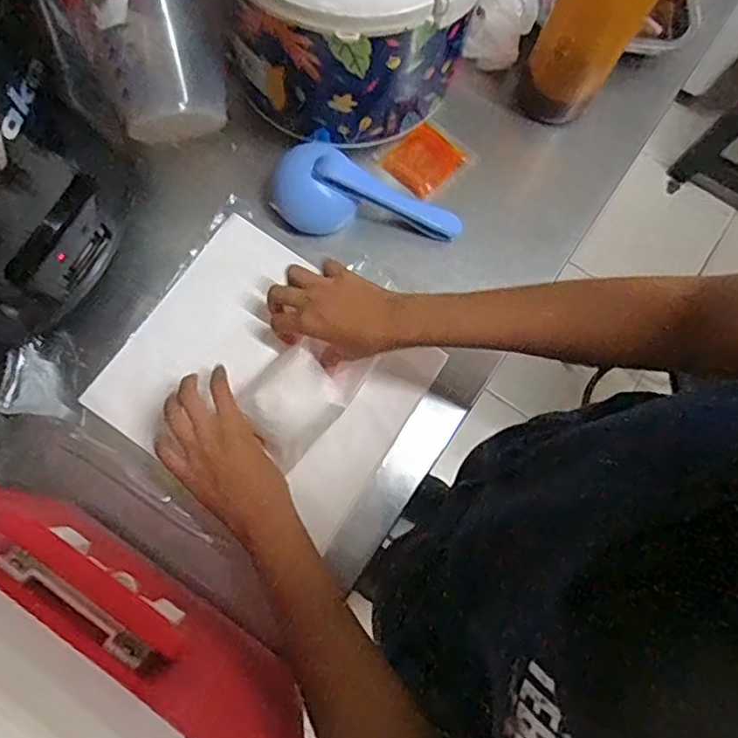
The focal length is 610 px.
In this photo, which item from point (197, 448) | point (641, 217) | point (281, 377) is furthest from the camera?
point (641, 217)

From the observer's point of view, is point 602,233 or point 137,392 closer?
point 137,392

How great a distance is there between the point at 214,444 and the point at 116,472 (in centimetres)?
13.3

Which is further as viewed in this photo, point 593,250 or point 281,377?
point 593,250

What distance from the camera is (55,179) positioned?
1.679ft

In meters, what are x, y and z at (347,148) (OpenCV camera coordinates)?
(-0.024, -0.232, 0.627)

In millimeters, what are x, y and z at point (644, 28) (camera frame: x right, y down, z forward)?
(304, -378, 671)

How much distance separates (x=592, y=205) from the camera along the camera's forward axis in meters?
0.67

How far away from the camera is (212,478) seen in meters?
0.49

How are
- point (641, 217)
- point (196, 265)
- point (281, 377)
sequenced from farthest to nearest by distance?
point (641, 217), point (196, 265), point (281, 377)

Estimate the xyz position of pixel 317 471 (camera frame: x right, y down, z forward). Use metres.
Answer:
(-0.049, 0.095, 0.576)

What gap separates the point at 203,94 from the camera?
0.59 metres

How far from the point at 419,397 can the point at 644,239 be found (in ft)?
4.11

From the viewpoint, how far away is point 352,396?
59.0cm

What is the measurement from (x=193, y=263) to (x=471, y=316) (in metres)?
0.30

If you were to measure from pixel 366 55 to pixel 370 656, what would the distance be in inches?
18.51

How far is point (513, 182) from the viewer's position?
2.197 ft

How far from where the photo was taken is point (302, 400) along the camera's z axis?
1.828ft

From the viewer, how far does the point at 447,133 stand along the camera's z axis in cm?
66.4

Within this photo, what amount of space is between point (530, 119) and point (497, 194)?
0.10 m

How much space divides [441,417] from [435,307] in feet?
0.49

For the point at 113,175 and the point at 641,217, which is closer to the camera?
the point at 113,175

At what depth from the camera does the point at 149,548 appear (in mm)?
544
